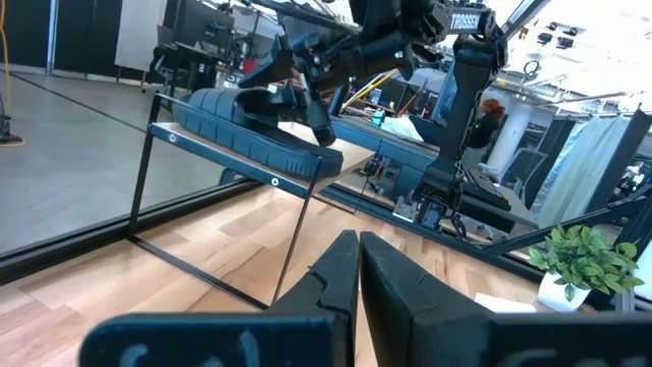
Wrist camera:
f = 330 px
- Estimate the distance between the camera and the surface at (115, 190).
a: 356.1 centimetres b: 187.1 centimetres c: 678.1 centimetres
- b
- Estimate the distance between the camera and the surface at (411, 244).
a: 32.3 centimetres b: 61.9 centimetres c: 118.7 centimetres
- b
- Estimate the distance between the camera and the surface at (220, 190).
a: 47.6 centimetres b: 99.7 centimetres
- a
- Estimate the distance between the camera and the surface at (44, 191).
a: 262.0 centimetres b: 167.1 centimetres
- b
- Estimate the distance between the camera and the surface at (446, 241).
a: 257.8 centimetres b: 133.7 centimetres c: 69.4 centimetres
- c
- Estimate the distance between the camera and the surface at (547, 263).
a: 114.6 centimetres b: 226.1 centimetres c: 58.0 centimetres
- c
